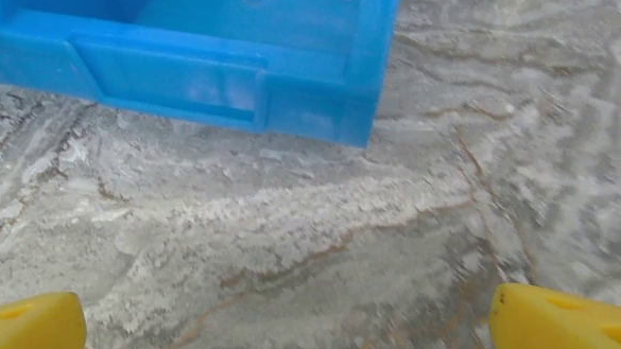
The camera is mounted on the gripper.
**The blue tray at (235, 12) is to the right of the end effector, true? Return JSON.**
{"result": false}

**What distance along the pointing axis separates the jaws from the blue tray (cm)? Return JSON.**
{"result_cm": 18.2}

